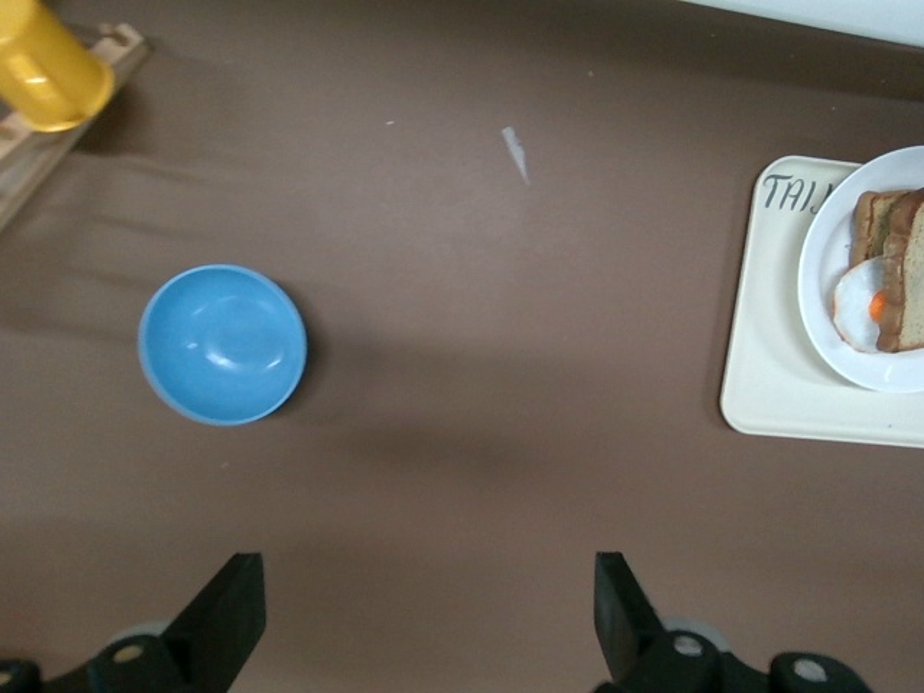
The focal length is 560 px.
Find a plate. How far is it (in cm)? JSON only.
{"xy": [223, 338], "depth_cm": 50.4}
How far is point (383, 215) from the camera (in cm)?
51.0
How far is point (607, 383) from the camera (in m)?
0.54
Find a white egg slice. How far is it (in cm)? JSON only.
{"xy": [855, 292], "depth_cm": 50.9}
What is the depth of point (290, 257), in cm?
51.0
